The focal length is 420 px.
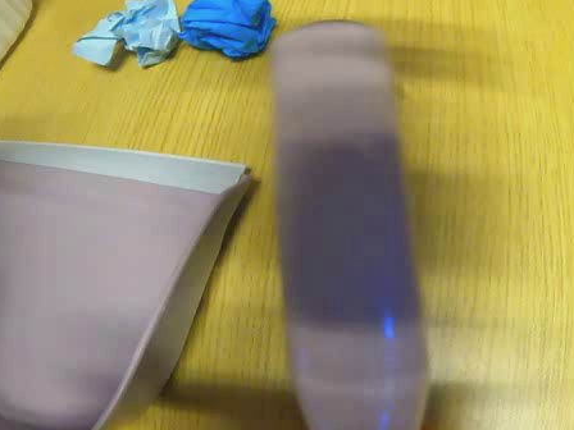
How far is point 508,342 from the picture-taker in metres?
0.12

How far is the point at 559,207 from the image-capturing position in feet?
0.44

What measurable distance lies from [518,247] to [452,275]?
2.9cm

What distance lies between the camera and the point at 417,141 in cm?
15.3

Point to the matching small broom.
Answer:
(345, 241)

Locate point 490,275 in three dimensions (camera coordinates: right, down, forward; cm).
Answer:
(7.2, 2.3, 13.1)

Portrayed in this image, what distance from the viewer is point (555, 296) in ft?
0.41

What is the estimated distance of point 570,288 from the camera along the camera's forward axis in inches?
4.85

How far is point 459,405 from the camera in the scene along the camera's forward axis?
11.9cm

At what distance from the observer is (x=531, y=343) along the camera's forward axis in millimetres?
120

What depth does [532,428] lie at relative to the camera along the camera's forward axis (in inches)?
4.31

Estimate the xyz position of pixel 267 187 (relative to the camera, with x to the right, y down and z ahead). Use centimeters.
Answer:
(-0.8, -1.2, 16.1)

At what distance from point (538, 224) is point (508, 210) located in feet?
0.04
